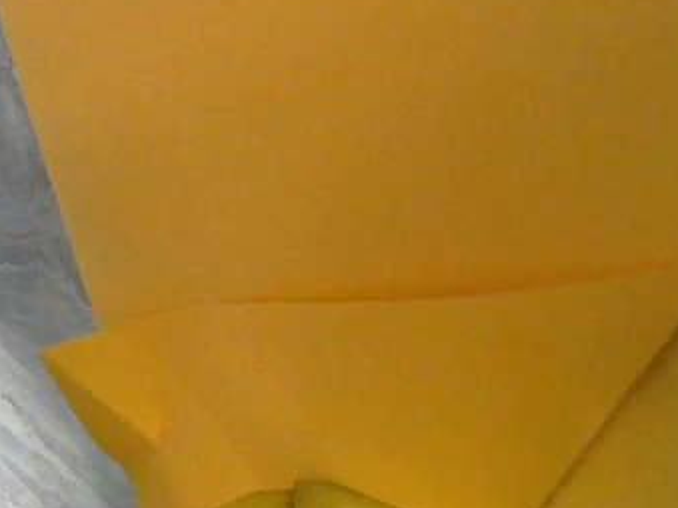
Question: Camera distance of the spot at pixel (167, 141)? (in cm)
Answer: 9.5 cm

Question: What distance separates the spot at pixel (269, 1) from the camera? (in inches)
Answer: 2.9 in

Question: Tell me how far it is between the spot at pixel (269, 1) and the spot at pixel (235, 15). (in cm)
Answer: 0.6 cm

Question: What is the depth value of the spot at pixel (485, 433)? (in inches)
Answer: 2.8 in

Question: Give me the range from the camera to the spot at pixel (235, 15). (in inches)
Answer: 3.1 in

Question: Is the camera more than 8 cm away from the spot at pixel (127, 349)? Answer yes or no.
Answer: Yes

